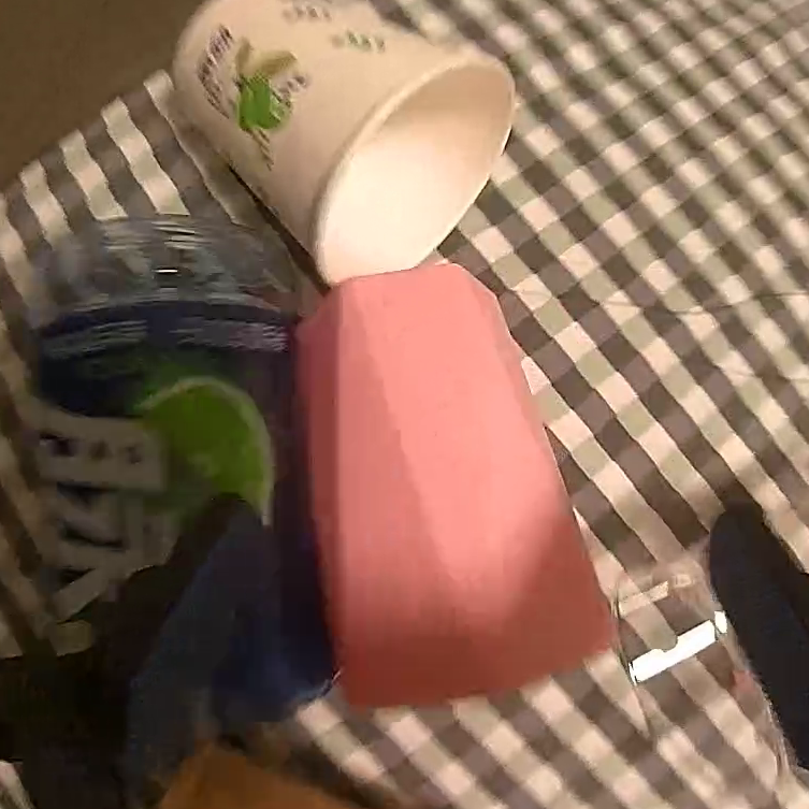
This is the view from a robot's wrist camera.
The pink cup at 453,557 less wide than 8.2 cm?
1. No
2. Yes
2
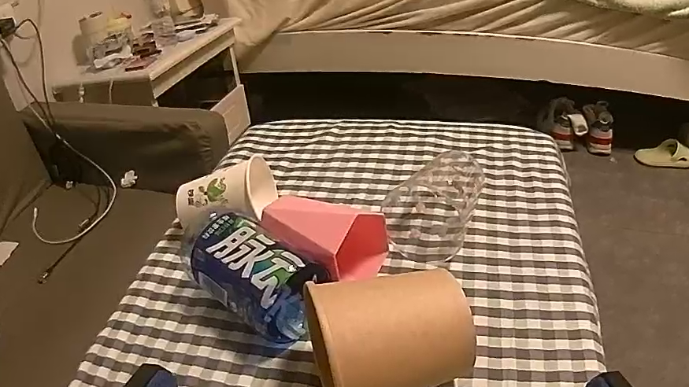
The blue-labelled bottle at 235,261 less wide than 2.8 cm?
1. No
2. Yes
1
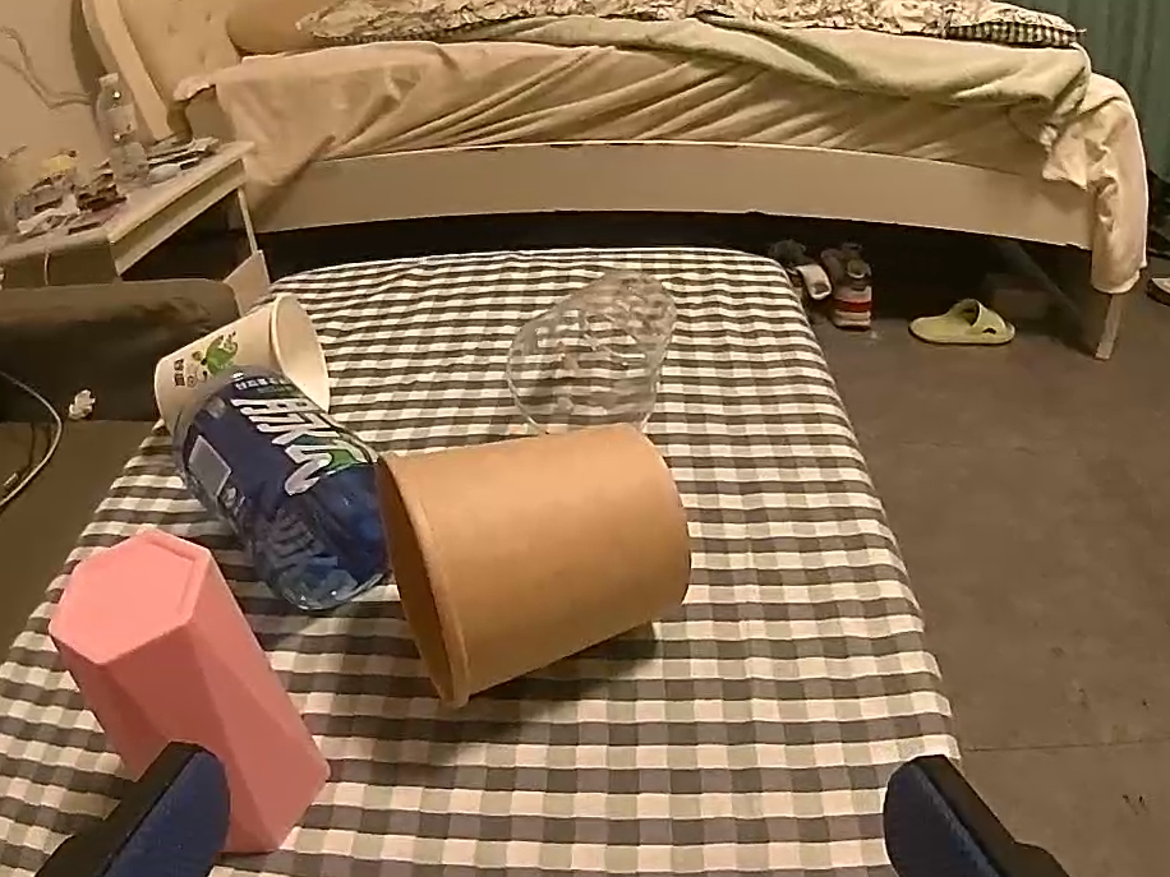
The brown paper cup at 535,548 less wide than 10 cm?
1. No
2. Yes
2
